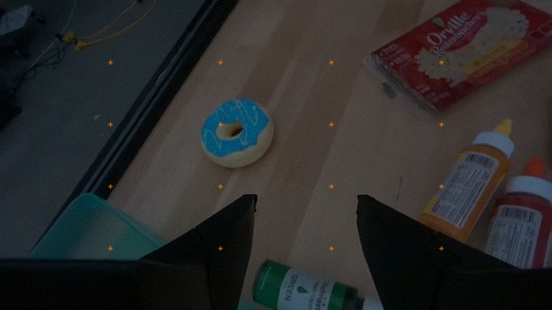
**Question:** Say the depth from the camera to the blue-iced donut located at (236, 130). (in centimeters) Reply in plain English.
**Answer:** Roughly 31.7 centimetres.

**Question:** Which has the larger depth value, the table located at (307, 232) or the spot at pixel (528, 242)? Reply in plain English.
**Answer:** The table located at (307, 232).

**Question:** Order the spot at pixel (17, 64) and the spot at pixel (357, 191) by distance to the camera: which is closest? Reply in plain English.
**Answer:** That's the spot at pixel (357, 191).

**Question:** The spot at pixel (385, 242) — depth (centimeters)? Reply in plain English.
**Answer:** About 8.2 centimetres.

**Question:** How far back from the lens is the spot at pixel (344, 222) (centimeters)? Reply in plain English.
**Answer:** I'd estimate 25.2 centimetres.

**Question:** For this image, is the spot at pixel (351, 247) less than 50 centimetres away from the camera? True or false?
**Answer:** True

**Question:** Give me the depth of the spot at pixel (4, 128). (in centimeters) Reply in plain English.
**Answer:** Its depth is about 210.7 centimetres.

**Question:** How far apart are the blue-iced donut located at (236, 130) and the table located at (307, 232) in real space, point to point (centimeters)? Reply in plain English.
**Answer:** Approximately 13.8 centimetres.

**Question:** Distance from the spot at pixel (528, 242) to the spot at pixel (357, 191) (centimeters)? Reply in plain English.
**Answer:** Roughly 12.4 centimetres.

